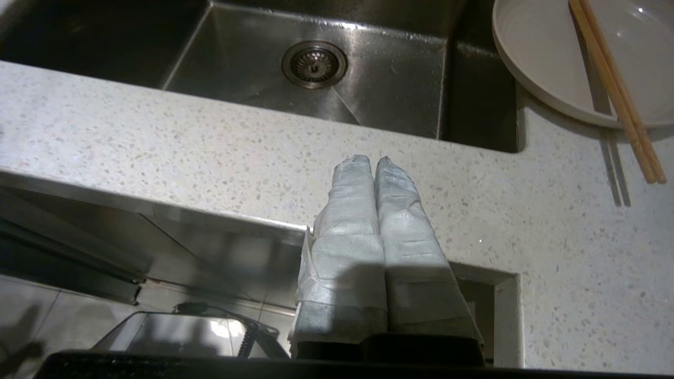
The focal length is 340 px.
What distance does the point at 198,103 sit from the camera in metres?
0.288

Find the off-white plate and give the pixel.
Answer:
[553,58]

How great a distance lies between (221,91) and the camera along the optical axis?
57.8cm

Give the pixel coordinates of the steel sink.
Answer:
[368, 78]

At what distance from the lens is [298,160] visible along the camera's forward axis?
0.267m
